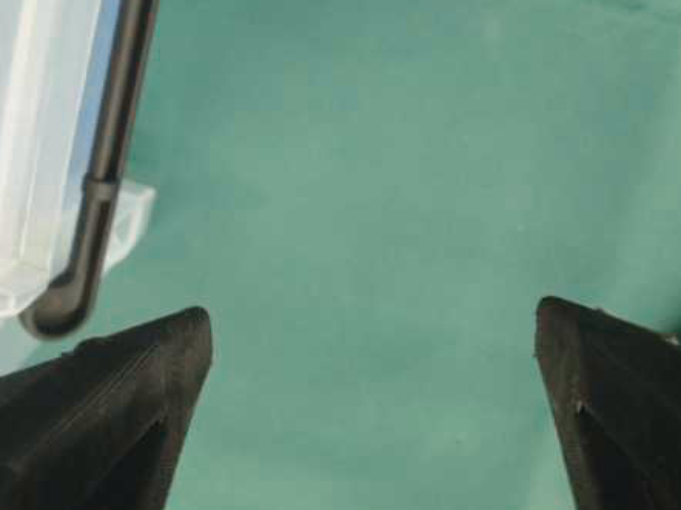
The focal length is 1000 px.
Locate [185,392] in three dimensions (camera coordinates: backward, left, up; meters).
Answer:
(-0.156, 0.024, -0.021)

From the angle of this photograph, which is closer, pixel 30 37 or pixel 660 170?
pixel 30 37

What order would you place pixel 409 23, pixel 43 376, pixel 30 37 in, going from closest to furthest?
pixel 43 376, pixel 30 37, pixel 409 23

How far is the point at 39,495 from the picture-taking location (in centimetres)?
10.1

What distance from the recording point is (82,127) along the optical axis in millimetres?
213

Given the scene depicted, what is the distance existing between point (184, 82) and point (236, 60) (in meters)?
0.018

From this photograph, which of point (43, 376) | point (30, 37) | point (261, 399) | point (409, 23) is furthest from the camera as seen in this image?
point (261, 399)

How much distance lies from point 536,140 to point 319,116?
0.067 metres

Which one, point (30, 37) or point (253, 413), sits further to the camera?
point (253, 413)

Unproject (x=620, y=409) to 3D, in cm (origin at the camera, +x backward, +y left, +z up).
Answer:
(-12.1, -3.4, -1.9)

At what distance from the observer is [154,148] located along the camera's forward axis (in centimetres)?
31.9

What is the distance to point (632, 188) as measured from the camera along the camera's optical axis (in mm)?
303

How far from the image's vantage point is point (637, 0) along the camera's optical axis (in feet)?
0.934

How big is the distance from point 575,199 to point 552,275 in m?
0.026

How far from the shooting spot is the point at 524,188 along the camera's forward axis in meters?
0.308

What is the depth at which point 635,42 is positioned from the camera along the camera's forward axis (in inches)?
11.37

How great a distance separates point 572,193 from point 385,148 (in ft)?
0.194

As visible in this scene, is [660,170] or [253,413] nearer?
[660,170]

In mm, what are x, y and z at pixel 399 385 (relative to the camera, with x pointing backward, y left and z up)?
(-339, -20, -45)

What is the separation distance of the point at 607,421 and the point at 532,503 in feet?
0.770

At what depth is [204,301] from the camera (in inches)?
13.28

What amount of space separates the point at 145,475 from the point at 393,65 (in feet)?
0.627

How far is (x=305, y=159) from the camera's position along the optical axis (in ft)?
1.032
